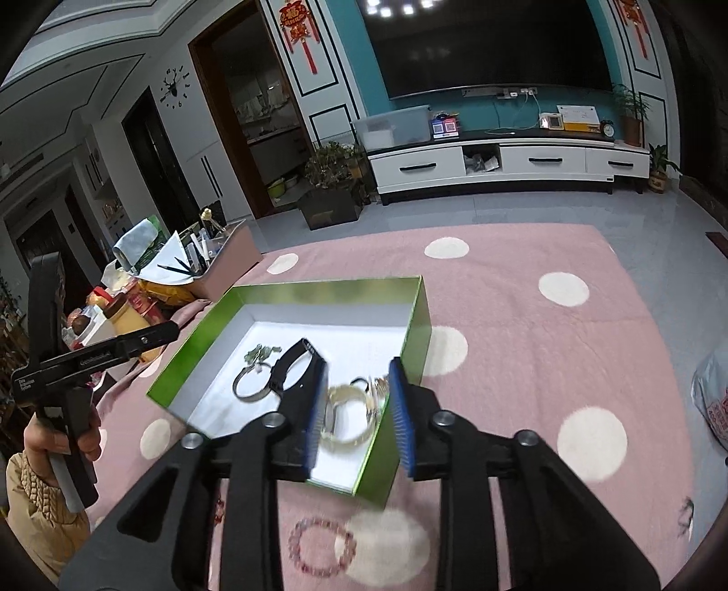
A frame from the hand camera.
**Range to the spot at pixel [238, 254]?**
22.3 in

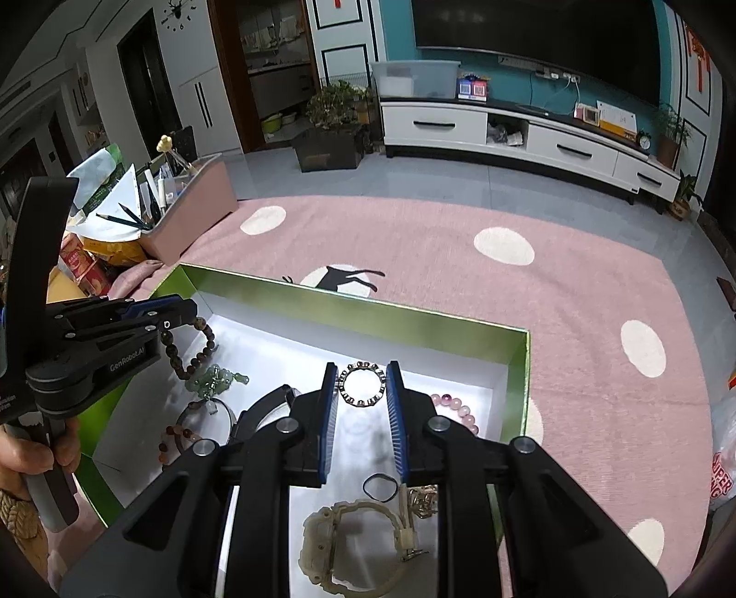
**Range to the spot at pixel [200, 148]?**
91.0 in

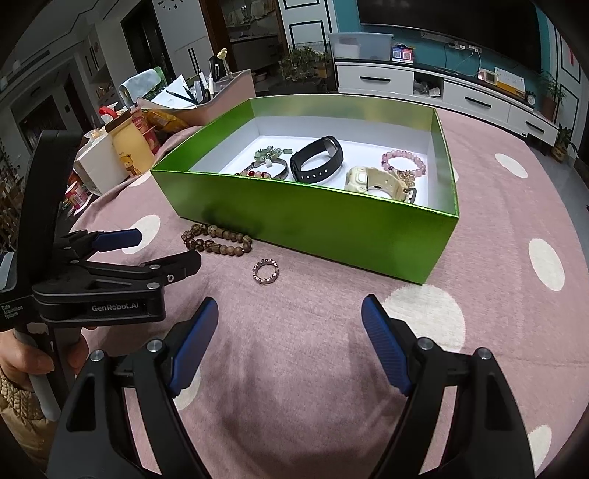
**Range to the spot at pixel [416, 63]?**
45.1 in

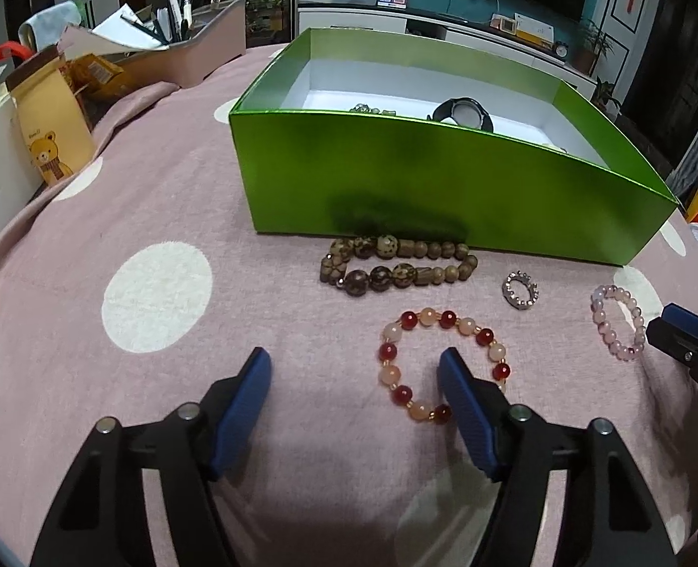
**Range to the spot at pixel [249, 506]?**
3.6 in

